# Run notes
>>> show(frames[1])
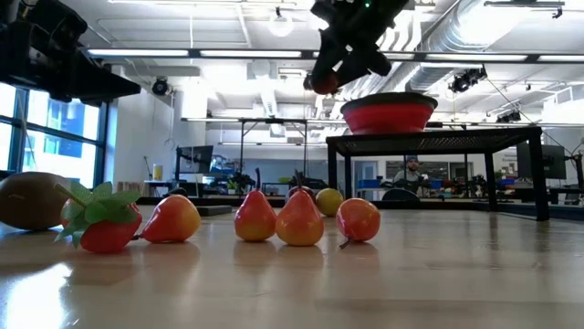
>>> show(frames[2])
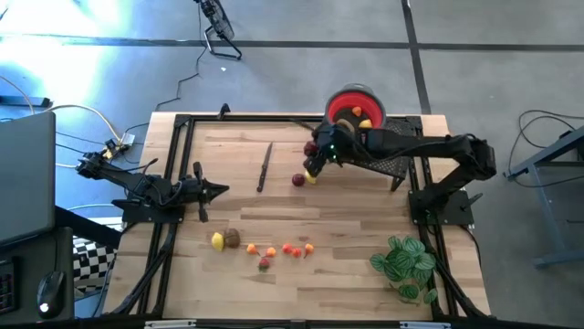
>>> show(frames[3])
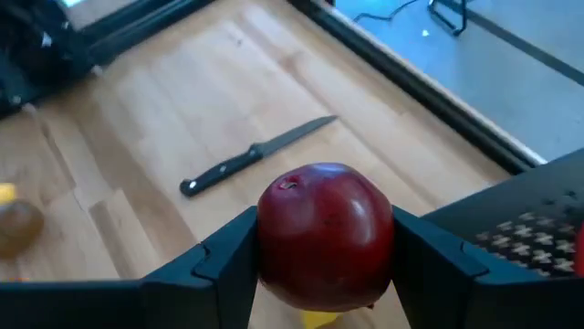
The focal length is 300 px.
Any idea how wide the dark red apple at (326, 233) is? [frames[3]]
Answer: 0.040 m
